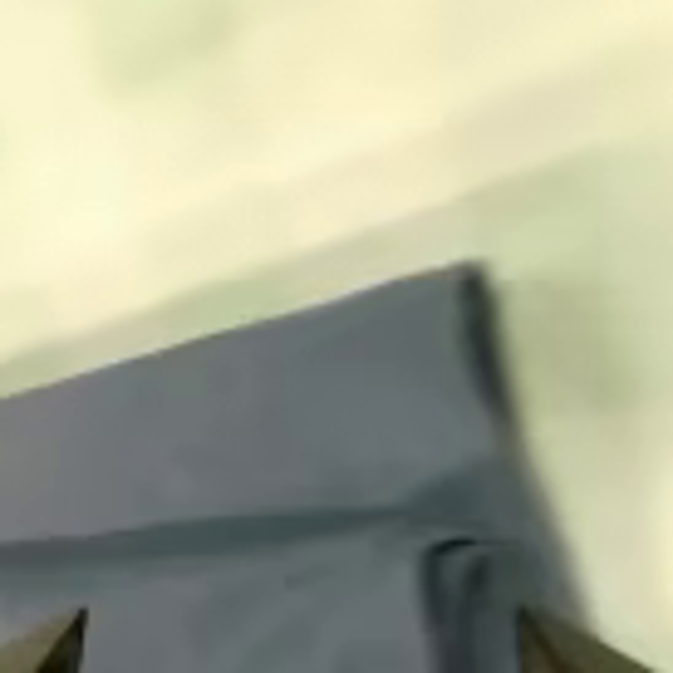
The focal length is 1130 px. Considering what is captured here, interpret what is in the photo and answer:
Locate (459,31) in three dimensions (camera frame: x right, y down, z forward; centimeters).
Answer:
(1.9, -4.8, 18.3)

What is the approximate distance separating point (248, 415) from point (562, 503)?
0.223ft

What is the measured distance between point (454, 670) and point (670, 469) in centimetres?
6.1

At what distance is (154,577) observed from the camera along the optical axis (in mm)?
261

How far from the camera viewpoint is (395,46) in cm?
19.0

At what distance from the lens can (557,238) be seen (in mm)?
184

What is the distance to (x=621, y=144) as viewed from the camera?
0.173 metres

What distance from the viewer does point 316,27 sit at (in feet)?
0.651

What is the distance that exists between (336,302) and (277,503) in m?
0.049

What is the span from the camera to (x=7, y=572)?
297mm

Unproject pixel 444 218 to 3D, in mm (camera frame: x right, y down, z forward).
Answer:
(18, -20, 196)

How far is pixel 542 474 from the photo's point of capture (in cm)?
20.0

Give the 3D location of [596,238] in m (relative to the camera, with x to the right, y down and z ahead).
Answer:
(0.041, -0.015, 0.180)

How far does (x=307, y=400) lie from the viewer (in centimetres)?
22.1

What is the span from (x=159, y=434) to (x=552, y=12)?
126 millimetres

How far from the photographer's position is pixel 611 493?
19.3 centimetres

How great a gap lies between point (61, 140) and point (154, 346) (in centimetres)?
4.9

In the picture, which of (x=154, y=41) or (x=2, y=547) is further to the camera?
(x=2, y=547)

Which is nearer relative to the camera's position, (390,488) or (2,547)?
(390,488)

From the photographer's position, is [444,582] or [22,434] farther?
[22,434]

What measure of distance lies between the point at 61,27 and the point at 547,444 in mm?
131
